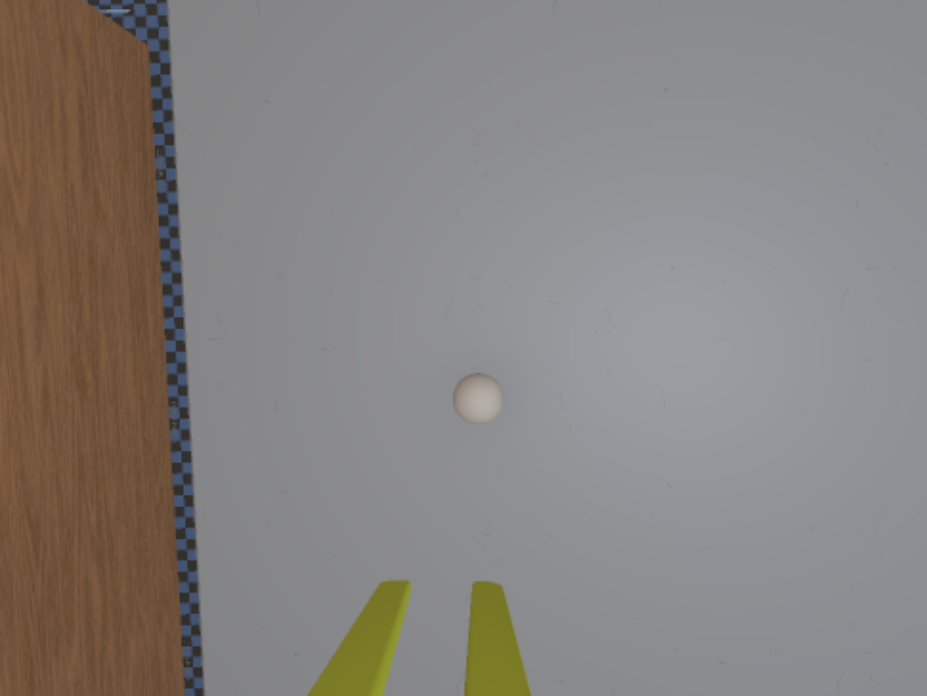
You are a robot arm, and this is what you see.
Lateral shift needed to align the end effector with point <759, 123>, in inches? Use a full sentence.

Taken left-right from the claw, point <759, 123> is located 6.2 in to the right.

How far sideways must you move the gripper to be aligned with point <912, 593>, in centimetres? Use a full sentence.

Centering the tool tip on point <912, 593> calls for a sideways translation of 25.2 cm to the right.

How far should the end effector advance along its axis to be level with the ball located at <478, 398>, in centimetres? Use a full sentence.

The remaining forward travel before the fingers are even with the ball located at <478, 398> is 19.5 cm.

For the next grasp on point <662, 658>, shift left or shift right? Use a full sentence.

To line up with point <662, 658>, the gripper must shift right.

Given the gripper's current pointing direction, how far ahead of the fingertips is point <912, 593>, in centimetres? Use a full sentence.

In the pointing direction, the distance still to close between the jaws and point <912, 593> is 22.2 cm.

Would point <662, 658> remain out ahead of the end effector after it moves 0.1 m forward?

Yes.

